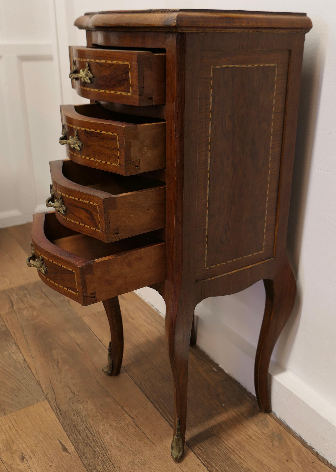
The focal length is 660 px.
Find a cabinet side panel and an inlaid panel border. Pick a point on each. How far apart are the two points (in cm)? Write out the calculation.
Cabinet side panel: at (238, 158), depth ≈ 111.5 cm
Inlaid panel border: at (209, 155), depth ≈ 107.9 cm
Difference in the image plane ≈ 5.2 cm
Depth difference = 111.5 − 107.9 = 3.6 cm
Distance = √(difference in the image plane² + depth difference²) = √(5.2² + 3.6²) = 6.3 cm
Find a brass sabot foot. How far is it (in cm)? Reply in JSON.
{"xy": [177, 443], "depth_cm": 123.3}
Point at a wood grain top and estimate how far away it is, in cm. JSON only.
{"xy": [195, 21], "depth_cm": 97.5}
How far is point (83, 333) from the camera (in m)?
1.65
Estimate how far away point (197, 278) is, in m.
1.14
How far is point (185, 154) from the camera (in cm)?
104.5
